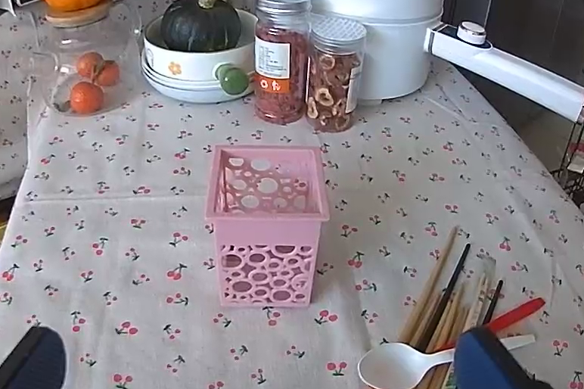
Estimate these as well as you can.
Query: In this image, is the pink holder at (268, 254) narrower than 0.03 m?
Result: no
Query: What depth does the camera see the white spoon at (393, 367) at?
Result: The depth is 0.295 m.
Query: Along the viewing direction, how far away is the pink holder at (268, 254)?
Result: It's 0.312 m away.
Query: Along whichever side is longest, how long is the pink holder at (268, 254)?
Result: It's about 0.118 m long.
